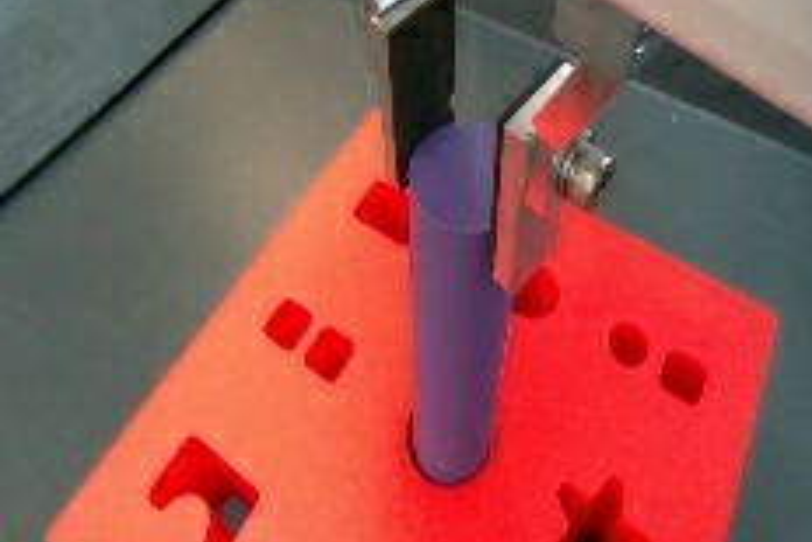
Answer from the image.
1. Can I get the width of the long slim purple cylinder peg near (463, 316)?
Around 28 millimeters across.
